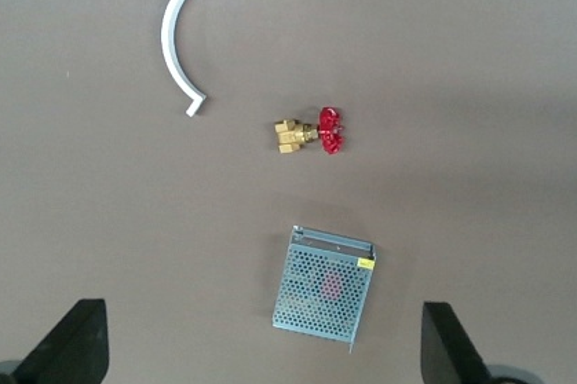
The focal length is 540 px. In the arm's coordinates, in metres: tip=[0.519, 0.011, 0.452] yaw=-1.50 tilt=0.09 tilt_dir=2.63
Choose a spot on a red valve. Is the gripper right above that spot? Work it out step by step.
Red valve: pixel (331, 127)
Spot straight below the gripper: (308, 118)
Error right in the image ≈ 0.025 m
Error up in the image ≈ -0.003 m
Image right, in the arm's axes = (cos(yaw), sin(yaw)) = (cos(-1.50), sin(-1.50)) = (0.071, -0.997)
Image up, in the arm's axes = (-sin(yaw), cos(yaw)) = (0.997, 0.071)
Move = error right × image right + error up × image up = 0.025 × (0.071, -0.997) + (-0.003) × (0.997, 0.071) = (-0.001, -0.025) m
Goal = tip + move = (0.519, 0.011) + (-0.001, -0.025) = (0.518, -0.014) m
Distance to move = √((-0.001)² + (-0.025)²) = 0.025 m
Lined up (within 0.02 m)? 0.025 ≥ 0.02, so no
